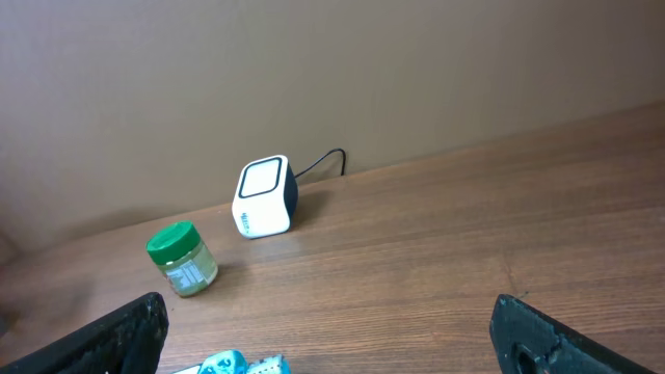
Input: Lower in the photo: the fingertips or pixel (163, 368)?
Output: In the photo, pixel (163, 368) appears lower than the fingertips.
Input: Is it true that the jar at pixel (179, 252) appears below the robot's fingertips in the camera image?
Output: No.
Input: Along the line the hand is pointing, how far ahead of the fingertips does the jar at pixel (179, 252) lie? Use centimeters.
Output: Along the tool axis, the jar at pixel (179, 252) sits beyond the tool tip by 28.1 centimeters.
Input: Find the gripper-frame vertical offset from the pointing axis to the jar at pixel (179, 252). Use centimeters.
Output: The up/down move of the end effector in its own frame that lines it up with the jar at pixel (179, 252) is 18.4 centimeters down.
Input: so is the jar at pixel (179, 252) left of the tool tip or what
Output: yes
